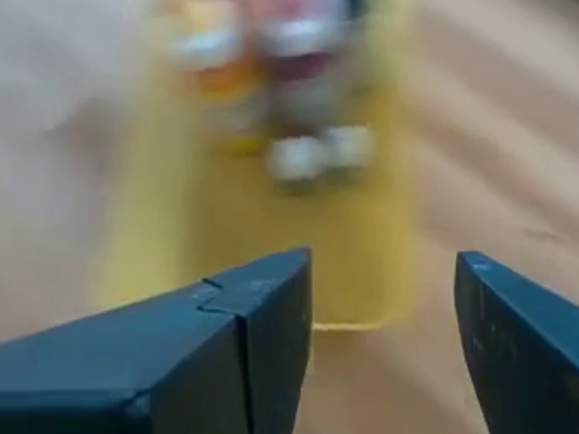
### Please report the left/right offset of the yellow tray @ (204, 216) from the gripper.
left: 0.085 meters

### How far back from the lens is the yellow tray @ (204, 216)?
0.307 meters

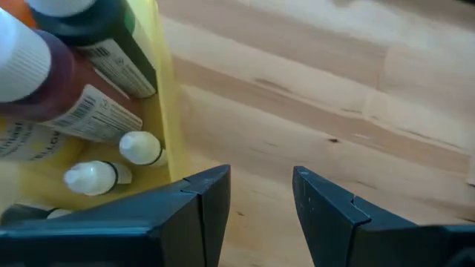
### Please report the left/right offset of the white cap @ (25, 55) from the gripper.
left: 0.085 meters

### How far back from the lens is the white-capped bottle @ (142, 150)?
0.135 meters

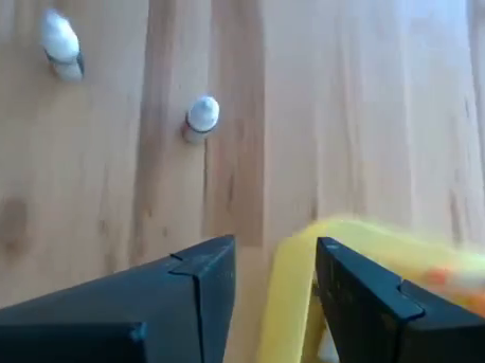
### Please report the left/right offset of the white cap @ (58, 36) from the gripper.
left: 0.109 meters

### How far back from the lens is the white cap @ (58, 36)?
0.176 meters

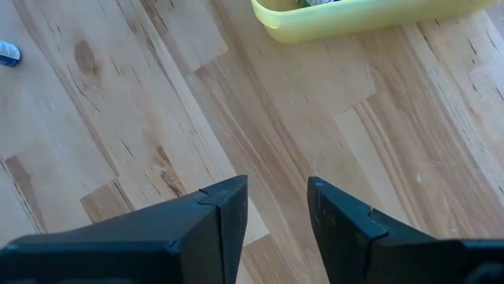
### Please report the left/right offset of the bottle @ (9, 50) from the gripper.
left: 0.219 meters

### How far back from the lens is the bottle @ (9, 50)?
0.213 meters

